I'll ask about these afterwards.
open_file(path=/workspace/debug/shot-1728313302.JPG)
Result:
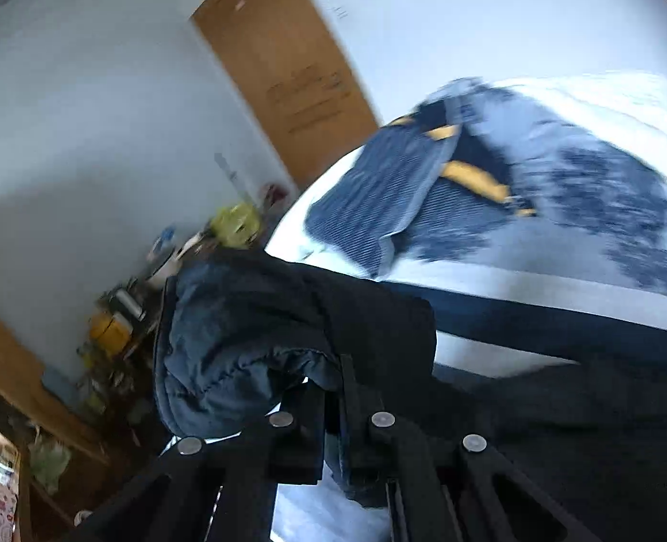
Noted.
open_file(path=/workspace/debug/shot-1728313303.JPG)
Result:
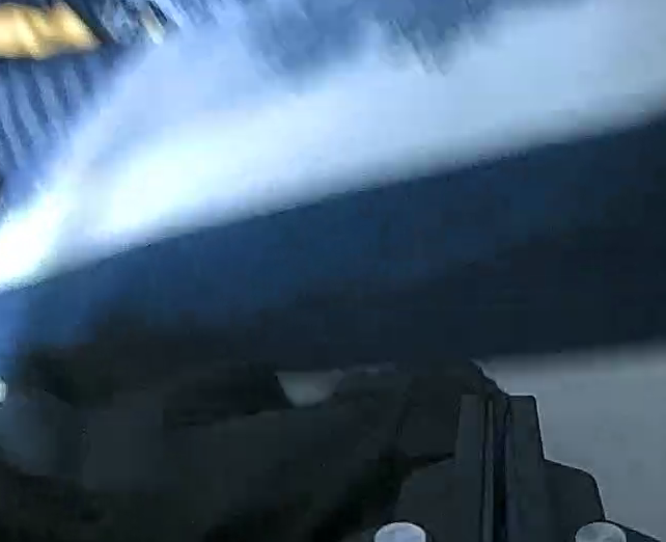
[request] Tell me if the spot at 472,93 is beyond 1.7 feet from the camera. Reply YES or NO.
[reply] NO
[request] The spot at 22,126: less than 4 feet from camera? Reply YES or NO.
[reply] YES
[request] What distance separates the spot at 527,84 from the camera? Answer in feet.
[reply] 0.8 feet
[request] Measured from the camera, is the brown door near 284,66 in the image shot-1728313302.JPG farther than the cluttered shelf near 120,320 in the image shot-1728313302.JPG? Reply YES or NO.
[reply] YES
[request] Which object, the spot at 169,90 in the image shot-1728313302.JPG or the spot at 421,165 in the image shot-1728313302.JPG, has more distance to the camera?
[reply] The spot at 169,90 in the image shot-1728313302.JPG
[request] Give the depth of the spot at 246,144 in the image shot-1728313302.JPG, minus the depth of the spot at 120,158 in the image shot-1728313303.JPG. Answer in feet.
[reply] 5.3 feet
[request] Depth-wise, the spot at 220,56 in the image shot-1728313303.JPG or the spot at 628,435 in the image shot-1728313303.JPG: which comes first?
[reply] The spot at 628,435 in the image shot-1728313303.JPG
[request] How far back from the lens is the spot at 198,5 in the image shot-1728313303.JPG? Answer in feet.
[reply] 1.8 feet
